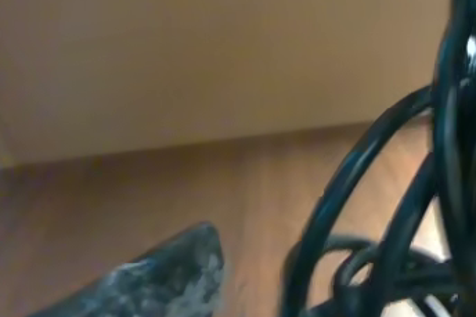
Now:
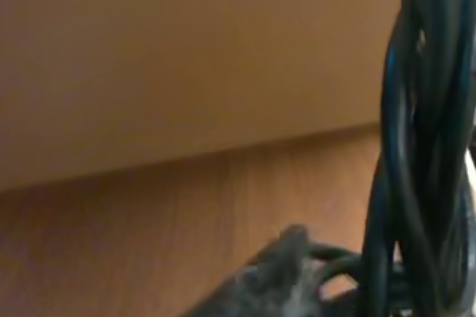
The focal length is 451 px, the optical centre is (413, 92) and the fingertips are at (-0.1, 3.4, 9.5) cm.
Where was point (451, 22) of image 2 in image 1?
out of view
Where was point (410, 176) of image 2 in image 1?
[457, 156]
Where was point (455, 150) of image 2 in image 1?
out of view
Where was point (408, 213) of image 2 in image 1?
[452, 195]
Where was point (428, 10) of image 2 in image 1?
out of view
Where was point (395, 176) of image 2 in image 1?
[441, 157]
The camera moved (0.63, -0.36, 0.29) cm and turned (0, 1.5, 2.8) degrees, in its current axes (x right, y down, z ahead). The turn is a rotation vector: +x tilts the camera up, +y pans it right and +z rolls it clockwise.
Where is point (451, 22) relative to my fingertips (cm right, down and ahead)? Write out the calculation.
Match in image 1: out of view, so can't triangulate
Depth by eye ≈ 8.6 cm
Right of the camera = (x - centre x) * depth / focal length = (451 - 413) * 8.6 / 451 = 0.7 cm
Down from the camera = (y - centre y) * depth / focal length = (22 - 92) * 8.6 / 451 = -1.3 cm
Offset = (right, down, depth) - fingertips = (0.7, -1.3, 8.6) - (-0.1, 3.4, 9.5) = (0.8, -4.7, -0.9) cm
Is that point where the fingertips would close? no
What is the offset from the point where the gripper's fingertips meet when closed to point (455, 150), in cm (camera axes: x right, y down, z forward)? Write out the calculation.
Match in image 1: out of view, so can't triangulate
Depth by eye ≈ 9.1 cm
Right of the camera = (x - centre x) * depth / focal length = (455 - 413) * 9.1 / 451 = 0.8 cm
Down from the camera = (y - centre y) * depth / focal length = (150 - 92) * 9.1 / 451 = 1.2 cm
Offset = (right, down, depth) - fingertips = (0.8, 1.2, 9.1) - (-0.1, 3.4, 9.5) = (0.9, -2.2, -0.4) cm
Is that point where the fingertips would close? no
